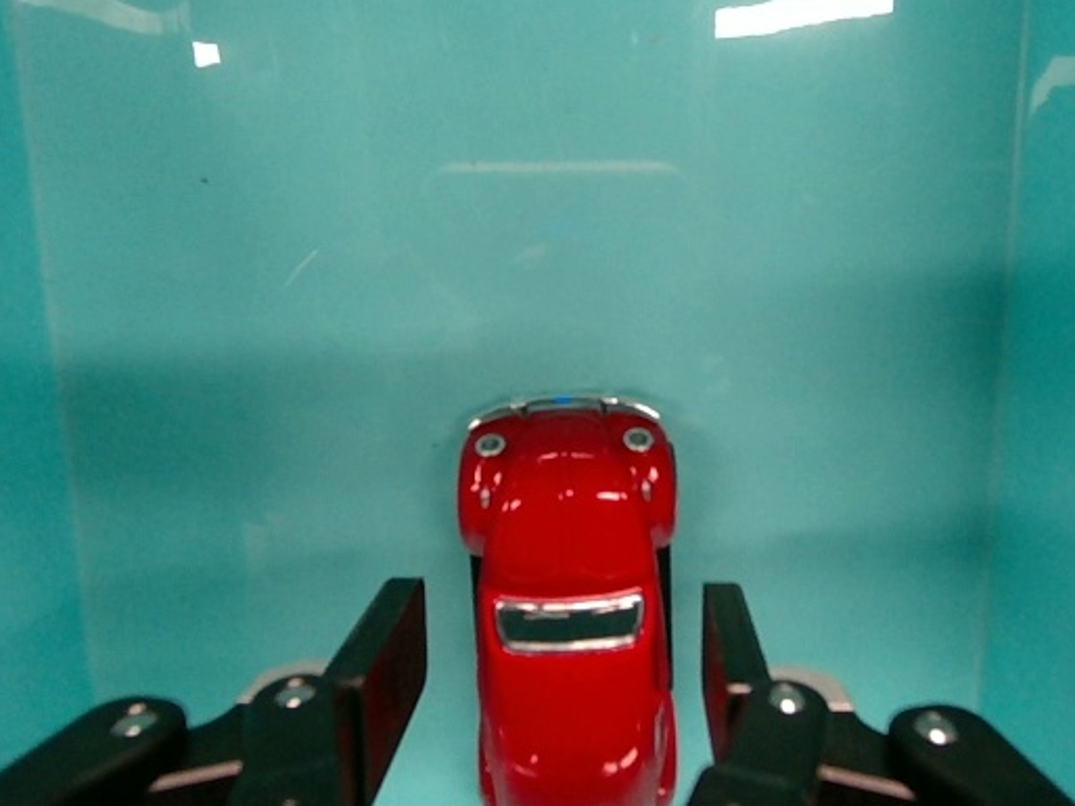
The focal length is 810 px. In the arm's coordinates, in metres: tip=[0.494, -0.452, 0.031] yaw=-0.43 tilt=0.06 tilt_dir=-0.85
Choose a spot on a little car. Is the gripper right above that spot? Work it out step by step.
Little car: at (567, 480)
Where the gripper would land: (568, 620)
Error right in the image ≈ 0.001 m
Error up in the image ≈ 0.029 m
Image right, in the arm's axes = (cos(yaw), sin(yaw)) = (cos(-0.43), sin(-0.43)) = (0.909, -0.417)
Image up, in the arm's axes = (-sin(yaw), cos(yaw)) = (0.417, 0.909)
Move = error right · image right + error up · image up = 0.001 · (0.909, -0.417) + 0.029 · (0.417, 0.909) = (0.013, 0.026) m
Target = tip + move = (0.494, -0.452) + (0.013, 0.026) = (0.507, -0.426) m
Distance to move = √(0.013² + 0.026²) = 0.029 m
Lined up (within 0.02 m)? 0.029 ≥ 0.02, so no
